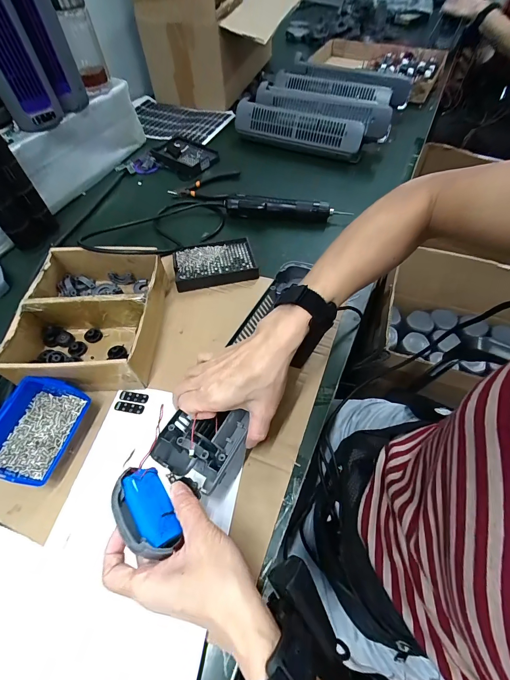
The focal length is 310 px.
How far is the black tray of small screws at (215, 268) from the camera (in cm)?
53.2
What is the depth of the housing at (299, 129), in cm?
71.4
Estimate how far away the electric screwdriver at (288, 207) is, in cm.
60.1
